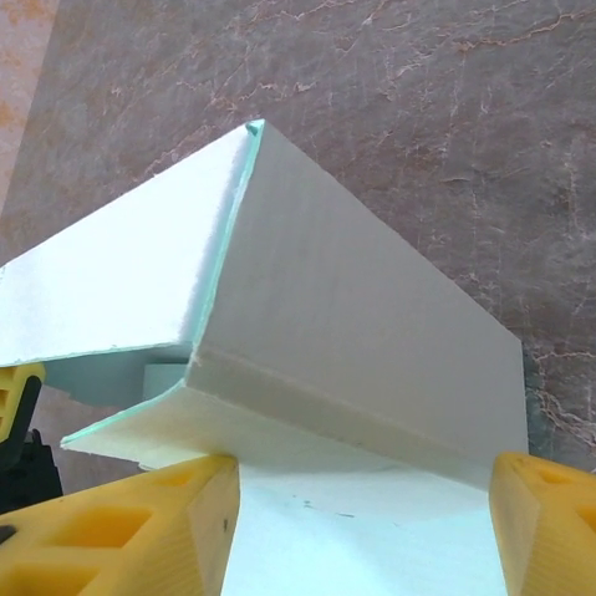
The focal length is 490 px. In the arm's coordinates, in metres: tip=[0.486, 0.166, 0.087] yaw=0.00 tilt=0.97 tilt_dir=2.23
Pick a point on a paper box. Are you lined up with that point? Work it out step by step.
Paper box: pixel (344, 322)
Where the gripper would land if lowered straight down: (362, 476)
Error right in the image ≈ 0.009 m, ignoring height (the point only appears left of the landing spot because of the viewpoint)
Error up in the image ≈ 0.026 m
Image right, in the arm's axes = (cos(yaw), sin(yaw)) = (cos(0.00), sin(0.00)) = (1.000, 0.000)
Image up, in the arm's axes = (-sin(yaw), cos(yaw)) = (0.000, 1.000)
Move = error right × image right + error up × image up = 0.009 × (1.000, 0.000) + 0.026 × (0.000, 1.000) = (0.009, 0.026) m
Target = tip + move = (0.486, 0.166) + (0.009, 0.026) = (0.495, 0.192) m
Length of the move = √(0.009² + 0.026²) = 0.028 m
Lined up (within 0.02 m)? 0.028 ≥ 0.02, so no
